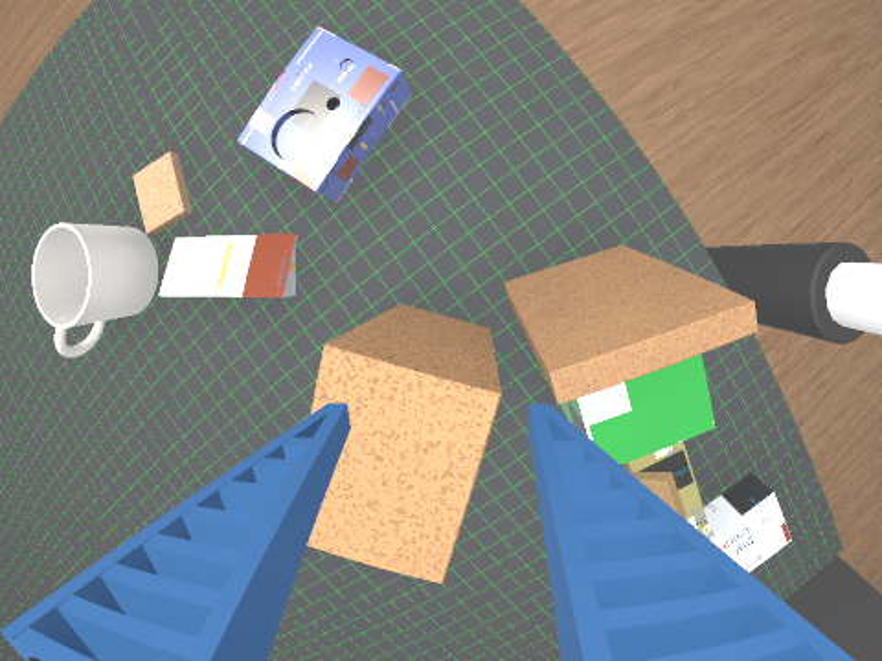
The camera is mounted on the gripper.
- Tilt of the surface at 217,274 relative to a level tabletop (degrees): 27°
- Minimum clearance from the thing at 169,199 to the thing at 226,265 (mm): 12 millimeters
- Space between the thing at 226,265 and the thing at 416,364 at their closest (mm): 82 millimeters
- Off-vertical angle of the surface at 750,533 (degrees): 90°
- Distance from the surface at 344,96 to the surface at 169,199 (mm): 175 millimeters
